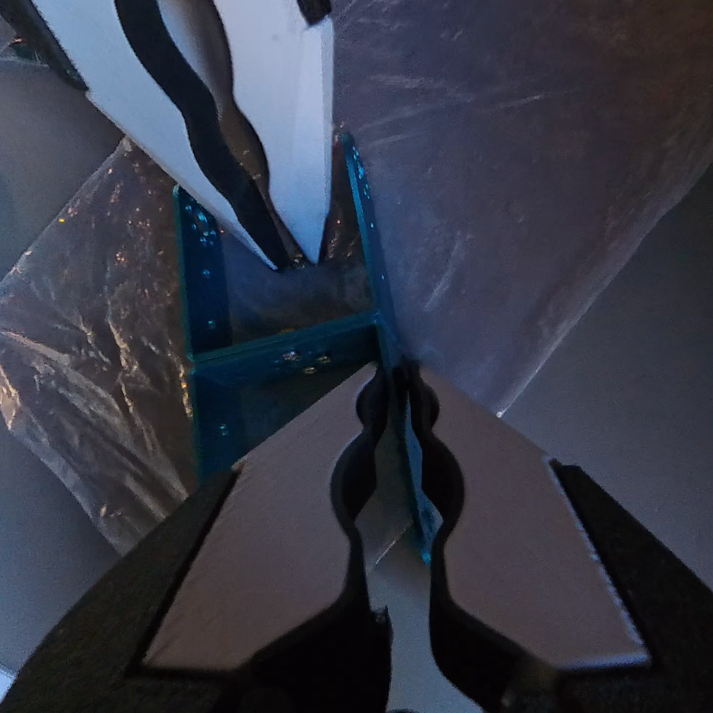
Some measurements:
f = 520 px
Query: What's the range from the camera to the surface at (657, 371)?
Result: Approximately 13.5 cm.
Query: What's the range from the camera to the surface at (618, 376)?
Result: Approximately 13.8 cm.
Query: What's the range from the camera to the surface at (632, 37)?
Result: Approximately 16.8 cm.
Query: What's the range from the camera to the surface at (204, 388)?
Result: Approximately 15.3 cm.
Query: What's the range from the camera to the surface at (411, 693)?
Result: Approximately 12.9 cm.
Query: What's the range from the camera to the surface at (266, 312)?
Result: Approximately 17.7 cm.
